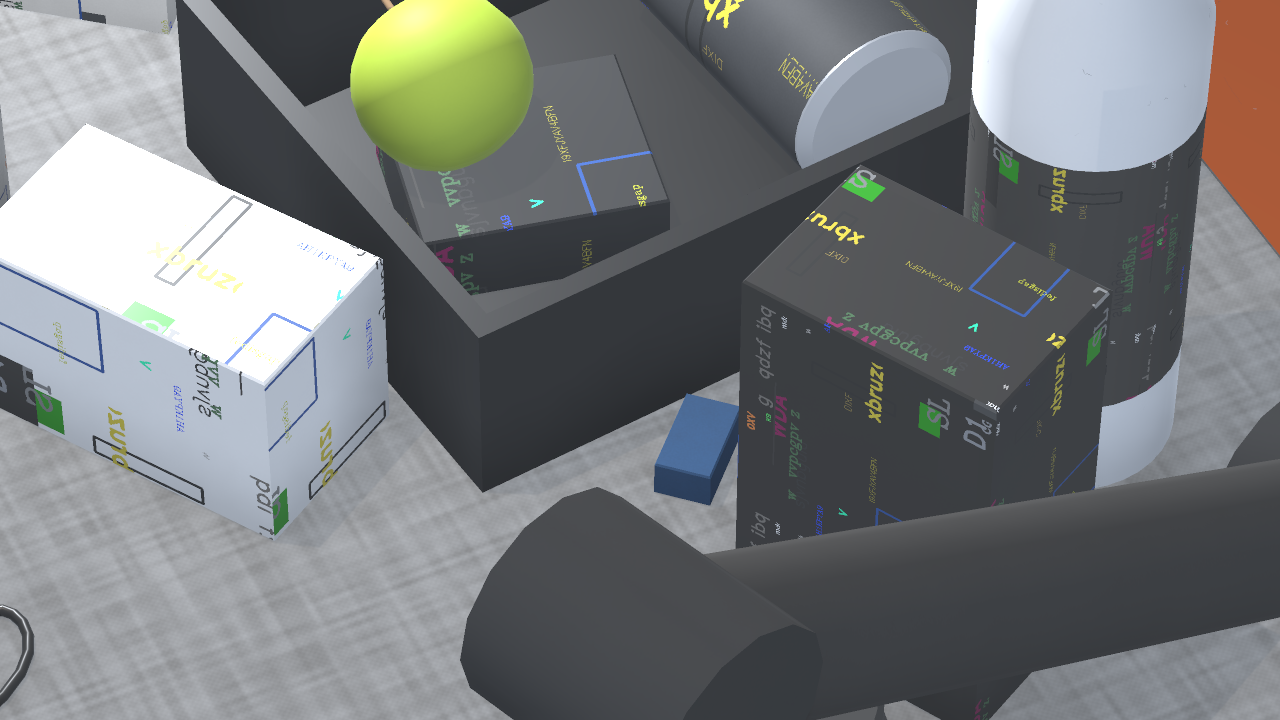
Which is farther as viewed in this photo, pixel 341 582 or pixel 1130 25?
pixel 341 582

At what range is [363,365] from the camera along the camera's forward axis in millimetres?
1856

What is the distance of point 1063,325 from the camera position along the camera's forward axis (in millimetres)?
1707

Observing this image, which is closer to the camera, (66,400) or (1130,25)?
(1130,25)

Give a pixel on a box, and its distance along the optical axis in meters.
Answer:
(542, 187), 1.921 meters

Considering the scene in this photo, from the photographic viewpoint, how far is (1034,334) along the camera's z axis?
67.09 inches

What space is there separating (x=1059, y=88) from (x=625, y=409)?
0.22 m

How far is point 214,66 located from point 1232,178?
1.36 metres

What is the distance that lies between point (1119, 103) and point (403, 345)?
0.913 ft

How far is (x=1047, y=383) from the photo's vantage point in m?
1.71

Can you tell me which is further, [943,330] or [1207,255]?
[1207,255]

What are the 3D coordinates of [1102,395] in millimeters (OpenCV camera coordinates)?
(146, 11, 1752)

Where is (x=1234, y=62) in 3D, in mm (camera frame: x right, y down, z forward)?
(350, -175, 3263)

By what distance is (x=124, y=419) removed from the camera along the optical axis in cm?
185.4

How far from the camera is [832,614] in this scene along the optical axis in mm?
1356

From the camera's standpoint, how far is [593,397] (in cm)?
186.8

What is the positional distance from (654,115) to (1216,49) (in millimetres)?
1327

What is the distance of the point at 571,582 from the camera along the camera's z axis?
4.274 feet
